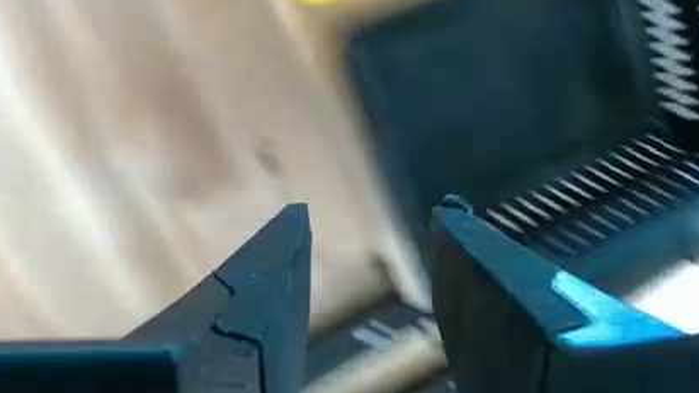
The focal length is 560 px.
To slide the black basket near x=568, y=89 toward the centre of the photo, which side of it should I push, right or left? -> Right
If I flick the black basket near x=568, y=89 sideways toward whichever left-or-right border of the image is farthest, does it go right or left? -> Left
